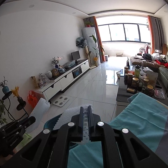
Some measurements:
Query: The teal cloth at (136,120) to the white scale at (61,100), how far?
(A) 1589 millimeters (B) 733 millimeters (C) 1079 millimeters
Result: (A) 1589 millimeters
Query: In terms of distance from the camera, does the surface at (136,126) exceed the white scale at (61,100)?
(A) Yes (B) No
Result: (B) No
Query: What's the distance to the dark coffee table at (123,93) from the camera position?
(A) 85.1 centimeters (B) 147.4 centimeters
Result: (A) 85.1 centimeters
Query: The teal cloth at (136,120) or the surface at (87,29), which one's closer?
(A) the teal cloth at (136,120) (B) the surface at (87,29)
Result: (A) the teal cloth at (136,120)
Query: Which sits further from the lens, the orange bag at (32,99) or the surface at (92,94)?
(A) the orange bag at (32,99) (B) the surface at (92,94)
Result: (B) the surface at (92,94)
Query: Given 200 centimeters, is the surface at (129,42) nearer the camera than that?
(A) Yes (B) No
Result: (B) No
